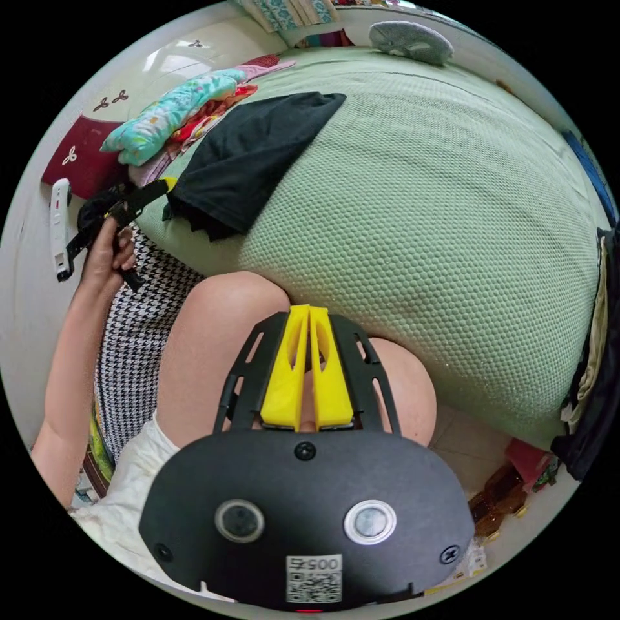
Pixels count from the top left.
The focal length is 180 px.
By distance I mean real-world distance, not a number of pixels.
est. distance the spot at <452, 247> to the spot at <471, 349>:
11.3 centimetres
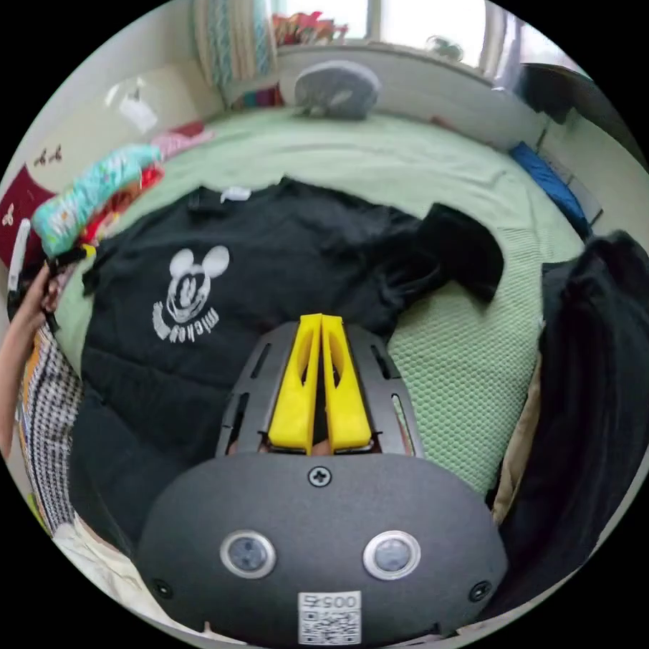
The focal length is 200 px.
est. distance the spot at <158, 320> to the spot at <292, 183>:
34.4 centimetres
